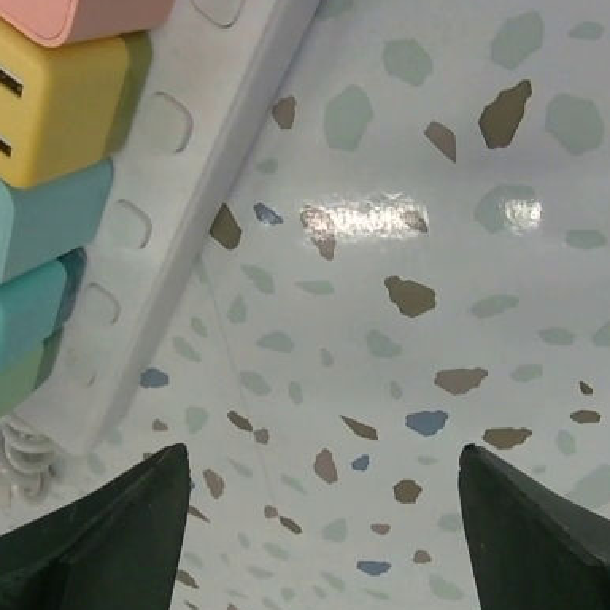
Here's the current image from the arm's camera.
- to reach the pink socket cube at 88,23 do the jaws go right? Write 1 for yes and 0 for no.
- 0
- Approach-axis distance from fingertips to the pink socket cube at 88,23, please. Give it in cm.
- approximately 7.8 cm
